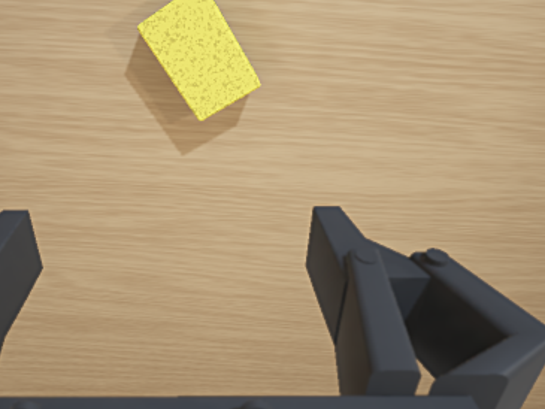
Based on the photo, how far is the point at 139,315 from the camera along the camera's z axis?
1.748 feet

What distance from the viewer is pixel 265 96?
39.2cm

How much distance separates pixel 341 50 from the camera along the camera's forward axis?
0.379 m

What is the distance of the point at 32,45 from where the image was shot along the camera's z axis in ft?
1.084

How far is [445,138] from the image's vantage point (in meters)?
0.446

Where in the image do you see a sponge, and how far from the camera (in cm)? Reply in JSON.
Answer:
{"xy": [199, 52], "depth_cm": 32.6}

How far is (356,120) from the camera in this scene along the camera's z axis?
42.0cm

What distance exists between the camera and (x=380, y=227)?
0.499 metres
